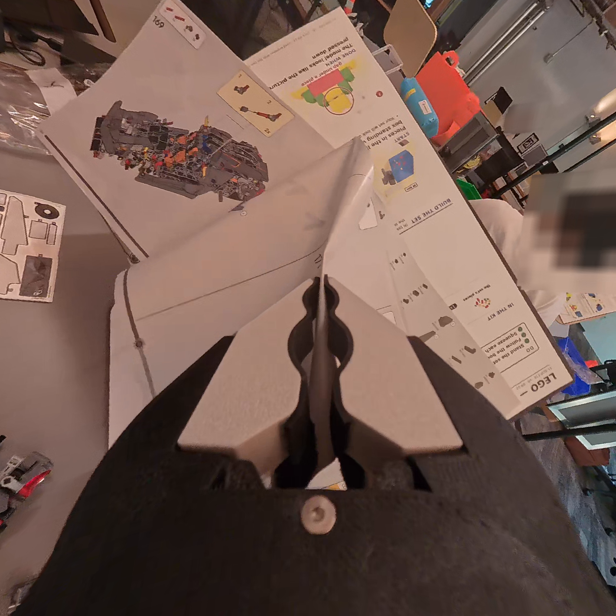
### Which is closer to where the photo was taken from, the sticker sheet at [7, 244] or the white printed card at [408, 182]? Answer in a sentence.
The white printed card is the nearer one.

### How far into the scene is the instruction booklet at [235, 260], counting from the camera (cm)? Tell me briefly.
19.6cm from the camera.

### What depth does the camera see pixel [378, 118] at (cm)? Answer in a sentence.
It's roughly 29.3cm from the lens.

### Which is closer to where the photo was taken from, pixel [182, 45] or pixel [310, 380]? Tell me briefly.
Should be pixel [310, 380].

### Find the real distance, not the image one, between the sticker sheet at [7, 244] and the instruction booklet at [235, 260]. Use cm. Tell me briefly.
36.2cm or so.

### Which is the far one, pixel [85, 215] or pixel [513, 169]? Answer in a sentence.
That would be pixel [513, 169].

